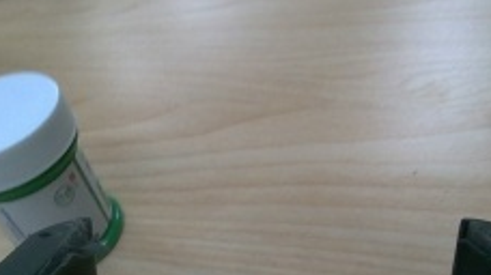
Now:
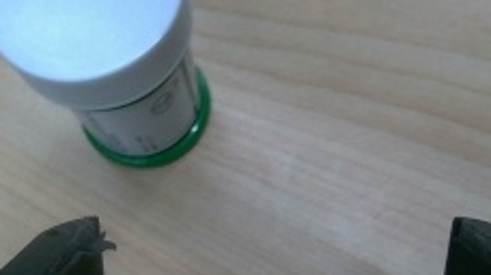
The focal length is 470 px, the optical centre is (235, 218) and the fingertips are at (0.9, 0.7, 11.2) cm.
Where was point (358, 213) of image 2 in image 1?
[258, 267]
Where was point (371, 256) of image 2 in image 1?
out of view
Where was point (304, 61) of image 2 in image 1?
[196, 175]
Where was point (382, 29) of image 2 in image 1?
[252, 143]
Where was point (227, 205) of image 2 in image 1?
out of view
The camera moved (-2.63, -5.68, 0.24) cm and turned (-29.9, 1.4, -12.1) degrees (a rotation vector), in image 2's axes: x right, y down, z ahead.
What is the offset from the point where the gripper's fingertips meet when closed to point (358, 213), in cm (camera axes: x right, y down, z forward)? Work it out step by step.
Same point in image 1: (258, 267)
Lens distortion: small
Without the rotation = (258, 267) rotated by (29.9, -1.4, 12.1) degrees = (264, 14)
Shift in y = 14 - 213 = -199 px
Pixels from centre = 14 - 218 = -204 px
Depth = (focal length * move down - pixels from centre * move ahead) / shift = (470 * (-5.68) - (-204) * 0.24) / (-199) = (-2669.6 - (-48.96)) / (-199) = -2620.64 / (-199) = 13.2 cm
Right of the camera = (x - centre x) * depth / focal length = (358 - 235) * 13.2 / 470 = 3.5 cm
Down from the camera = (y - centre y) * depth / focal length = (213 - 218) * 13.2 / 470 = -0.1 cm
From the fingertips = (right, down, depth) - fingertips = (3.5, -0.1, 13.2) - (0.9, 0.7, 11.2) = (2.6, -0.8, 2.0) cm
Is that point where the fingertips would close? no
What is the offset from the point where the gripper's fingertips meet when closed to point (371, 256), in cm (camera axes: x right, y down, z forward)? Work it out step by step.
Same point in image 1: out of view, so can't triangulate
Depth by eye ~ 12.8 cm
Right of the camera = (x - centre x) * depth / focal length = (371 - 235) * 12.8 / 470 = 3.7 cm
Down from the camera = (y - centre y) * depth / focal length = (256 - 218) * 12.8 / 470 = 1.0 cm
From the fingertips = (right, down, depth) - fingertips = (3.7, 1.0, 12.8) - (0.9, 0.7, 11.2) = (2.8, 0.3, 1.6) cm
Is that point where the fingertips would close? maybe
